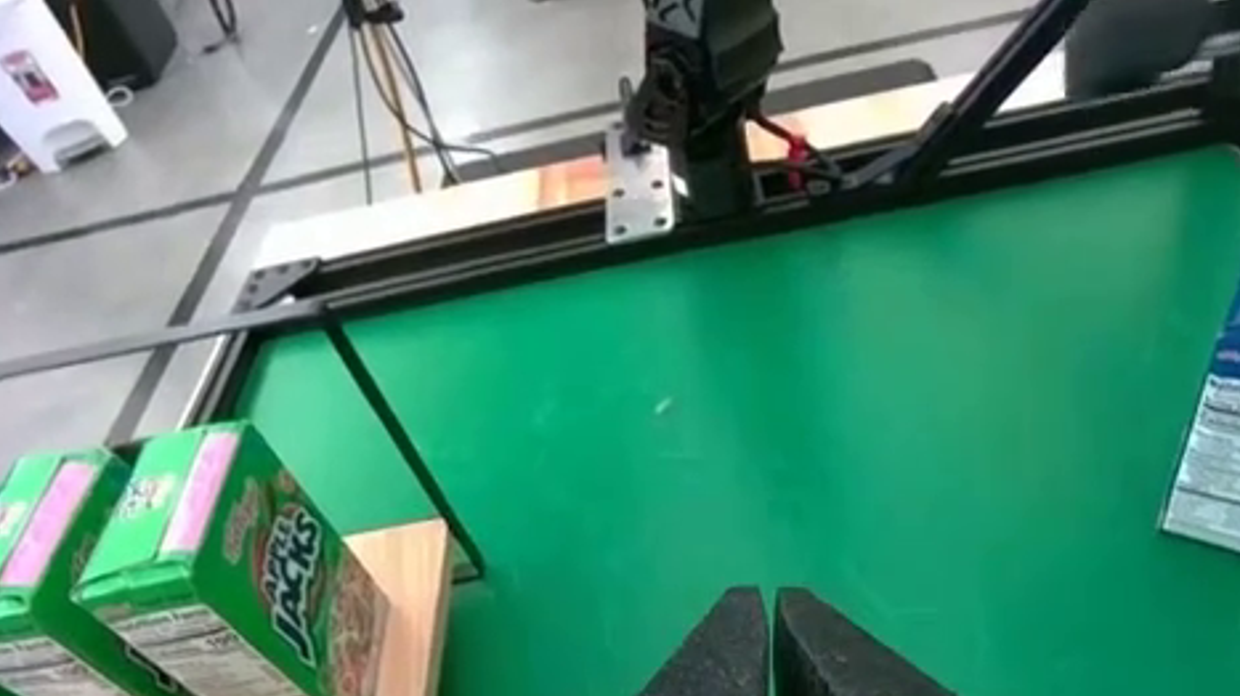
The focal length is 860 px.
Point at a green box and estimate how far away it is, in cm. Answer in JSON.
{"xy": [224, 580], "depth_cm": 28.7}
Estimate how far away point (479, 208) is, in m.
0.709
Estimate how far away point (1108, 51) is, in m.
0.277
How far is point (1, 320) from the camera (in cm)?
256.7
